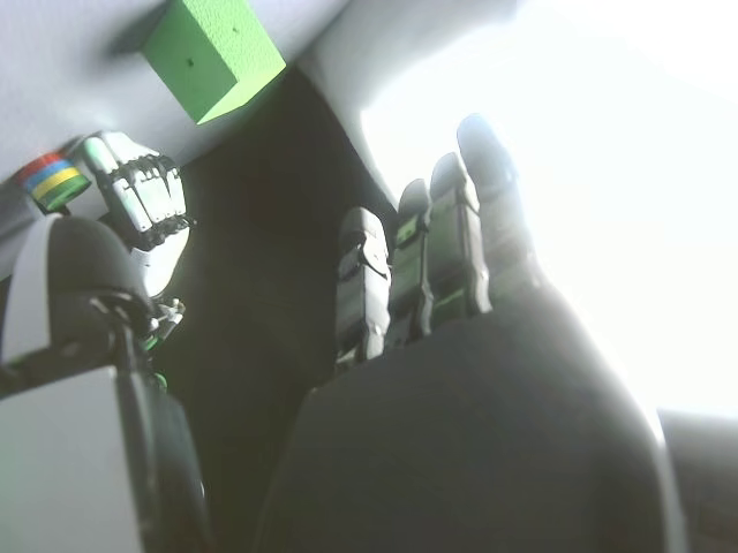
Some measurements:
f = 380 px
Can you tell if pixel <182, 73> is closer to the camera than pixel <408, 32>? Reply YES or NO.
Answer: YES.
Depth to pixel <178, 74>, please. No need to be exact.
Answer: 26 centimetres.
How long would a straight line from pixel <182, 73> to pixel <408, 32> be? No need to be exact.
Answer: 31 centimetres.
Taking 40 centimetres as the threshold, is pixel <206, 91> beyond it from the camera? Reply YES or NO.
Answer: NO.
